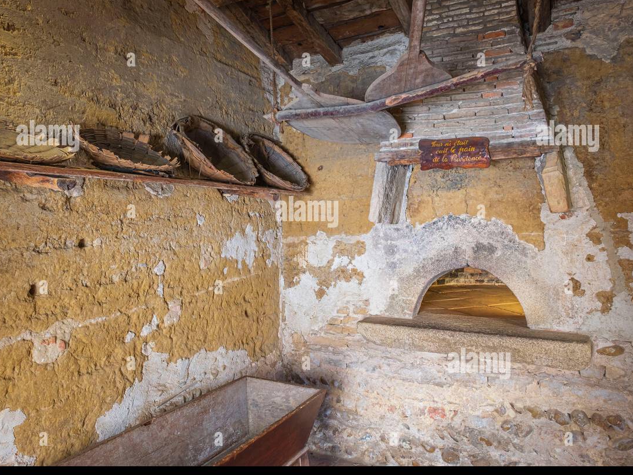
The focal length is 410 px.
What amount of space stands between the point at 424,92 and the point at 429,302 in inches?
102

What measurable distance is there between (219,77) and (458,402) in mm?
3264

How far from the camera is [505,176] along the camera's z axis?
10.4 ft

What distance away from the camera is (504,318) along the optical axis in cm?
357

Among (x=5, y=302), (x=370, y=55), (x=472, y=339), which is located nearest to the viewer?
(x=5, y=302)

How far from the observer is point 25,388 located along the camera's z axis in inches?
75.8

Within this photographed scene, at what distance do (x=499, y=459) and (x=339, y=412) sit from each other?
4.32 ft

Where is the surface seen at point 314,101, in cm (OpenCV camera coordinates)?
(-2, -91, 272)

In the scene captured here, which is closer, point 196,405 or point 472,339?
point 196,405

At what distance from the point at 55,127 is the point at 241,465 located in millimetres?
1993

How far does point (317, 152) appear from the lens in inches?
152

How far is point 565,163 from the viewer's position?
9.73 feet

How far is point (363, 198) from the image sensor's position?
3648mm

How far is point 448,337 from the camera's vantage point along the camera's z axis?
10.3ft

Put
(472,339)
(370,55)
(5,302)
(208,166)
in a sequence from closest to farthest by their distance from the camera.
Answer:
1. (5,302)
2. (208,166)
3. (472,339)
4. (370,55)

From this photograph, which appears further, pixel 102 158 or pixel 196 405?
pixel 196 405

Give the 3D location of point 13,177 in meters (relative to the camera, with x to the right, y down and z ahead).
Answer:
(-1.44, -0.29, 1.89)

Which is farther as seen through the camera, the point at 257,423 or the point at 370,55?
the point at 370,55

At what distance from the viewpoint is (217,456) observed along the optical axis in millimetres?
2745

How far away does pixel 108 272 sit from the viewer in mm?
2355

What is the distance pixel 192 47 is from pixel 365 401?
326cm

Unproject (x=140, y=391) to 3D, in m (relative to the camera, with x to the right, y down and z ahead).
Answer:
(-1.10, 0.96, 2.50)

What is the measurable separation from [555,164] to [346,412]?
263 cm
